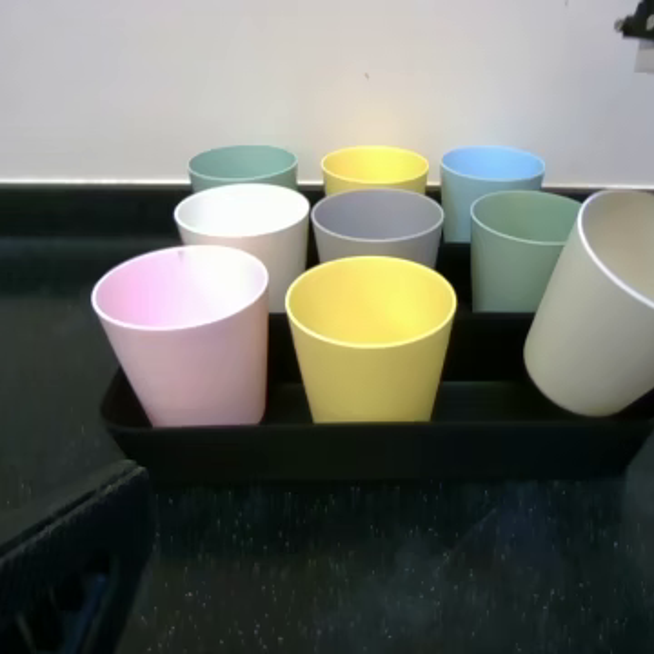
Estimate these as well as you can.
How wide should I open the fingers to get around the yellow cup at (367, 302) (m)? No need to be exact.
0.07
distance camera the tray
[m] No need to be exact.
0.26
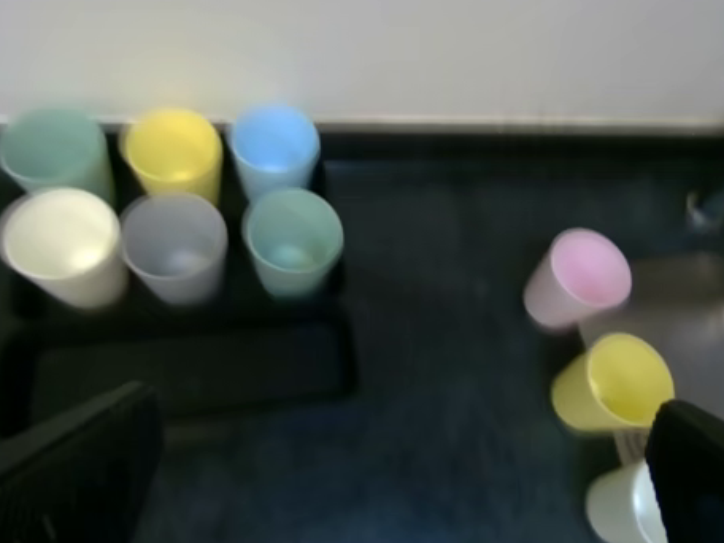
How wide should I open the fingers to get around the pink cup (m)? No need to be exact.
0.10
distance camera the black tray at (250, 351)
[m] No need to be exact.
0.45
